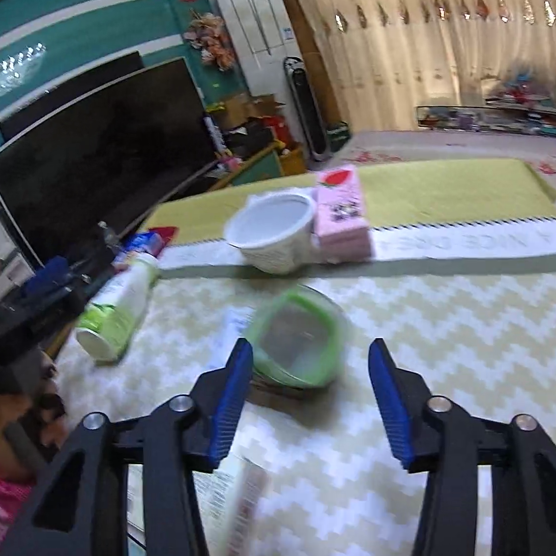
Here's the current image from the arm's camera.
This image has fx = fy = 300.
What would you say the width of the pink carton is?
~4.7 cm
